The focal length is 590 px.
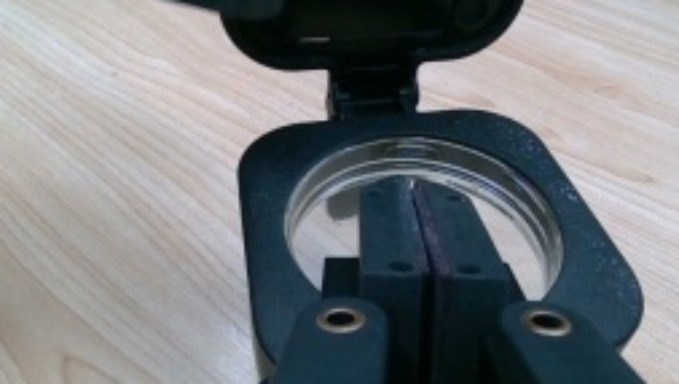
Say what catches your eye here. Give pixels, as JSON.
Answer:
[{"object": "clear container", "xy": [331, 229]}]

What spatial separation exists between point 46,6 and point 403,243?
357 mm

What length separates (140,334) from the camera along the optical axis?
193mm

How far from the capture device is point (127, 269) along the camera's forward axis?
214mm

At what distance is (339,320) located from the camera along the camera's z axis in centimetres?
7.4

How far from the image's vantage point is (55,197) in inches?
9.47

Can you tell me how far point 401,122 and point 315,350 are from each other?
3.18 inches

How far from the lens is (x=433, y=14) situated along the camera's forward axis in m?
0.15

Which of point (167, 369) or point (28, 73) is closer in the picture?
point (167, 369)

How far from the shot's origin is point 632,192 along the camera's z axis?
0.25 meters

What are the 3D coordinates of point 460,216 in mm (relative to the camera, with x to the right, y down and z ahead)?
(19, 4, 93)

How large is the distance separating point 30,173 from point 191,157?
0.218 ft

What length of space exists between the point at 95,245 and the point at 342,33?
5.22 inches

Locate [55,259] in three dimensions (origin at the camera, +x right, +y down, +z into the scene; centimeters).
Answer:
(-10.4, 2.5, 21.7)

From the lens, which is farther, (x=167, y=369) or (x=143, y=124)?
(x=143, y=124)

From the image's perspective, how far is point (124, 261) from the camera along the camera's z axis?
0.711ft

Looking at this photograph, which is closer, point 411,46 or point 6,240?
point 411,46

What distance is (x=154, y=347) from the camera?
190 mm
